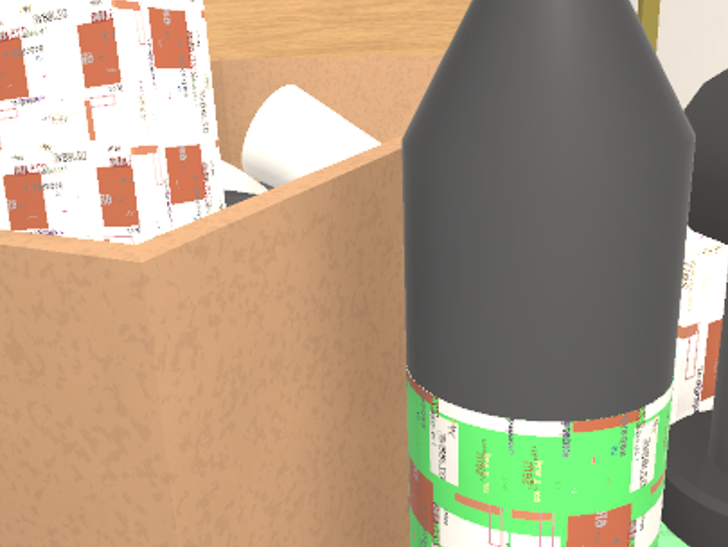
the bottle @ x=541, y=324 distance from lens: 246 mm
pixel x=691, y=335/pixel x=565, y=457 farther from lens: pixel x=691, y=335
pixel x=565, y=457 → the bottle @ x=541, y=324 length: 44 mm
pixel x=727, y=461 range from camera: 445 mm
